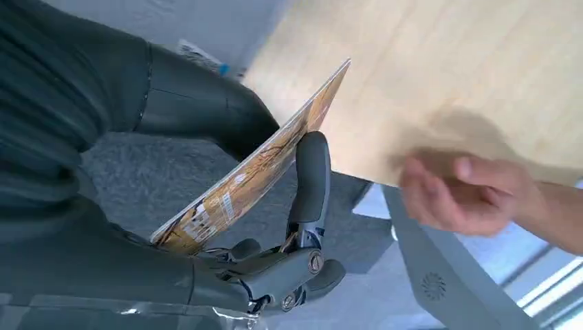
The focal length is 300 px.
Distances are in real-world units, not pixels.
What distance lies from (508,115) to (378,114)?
147 millimetres

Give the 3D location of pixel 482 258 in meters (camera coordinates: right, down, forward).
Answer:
(1.446, 0.689, 2.233)

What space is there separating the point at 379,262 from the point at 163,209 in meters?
1.351

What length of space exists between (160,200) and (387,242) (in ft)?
4.182

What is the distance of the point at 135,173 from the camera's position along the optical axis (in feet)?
3.122

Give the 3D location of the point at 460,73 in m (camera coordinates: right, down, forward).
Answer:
(0.133, -0.074, 0.233)

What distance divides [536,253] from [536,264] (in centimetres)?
12.3

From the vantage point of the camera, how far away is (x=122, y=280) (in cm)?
6.9

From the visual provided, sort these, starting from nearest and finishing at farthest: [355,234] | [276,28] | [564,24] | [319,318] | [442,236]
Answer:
[276,28] → [564,24] → [442,236] → [355,234] → [319,318]

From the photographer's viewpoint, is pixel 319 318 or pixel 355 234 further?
pixel 319 318

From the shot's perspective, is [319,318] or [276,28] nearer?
[276,28]

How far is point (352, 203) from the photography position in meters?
1.433

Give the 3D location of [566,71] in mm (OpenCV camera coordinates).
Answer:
(249, -87, 268)

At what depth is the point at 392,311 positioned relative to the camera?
2404 millimetres

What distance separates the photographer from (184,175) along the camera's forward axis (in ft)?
3.339

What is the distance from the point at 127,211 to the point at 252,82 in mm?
1026

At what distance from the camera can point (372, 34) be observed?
19.2cm

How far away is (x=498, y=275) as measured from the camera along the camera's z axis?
2549mm

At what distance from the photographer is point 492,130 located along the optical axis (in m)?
0.287

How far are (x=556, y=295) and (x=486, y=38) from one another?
3583 mm

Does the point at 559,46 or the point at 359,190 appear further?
the point at 359,190

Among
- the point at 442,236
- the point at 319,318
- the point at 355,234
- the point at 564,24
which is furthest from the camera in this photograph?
the point at 319,318

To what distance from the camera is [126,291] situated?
6.9cm
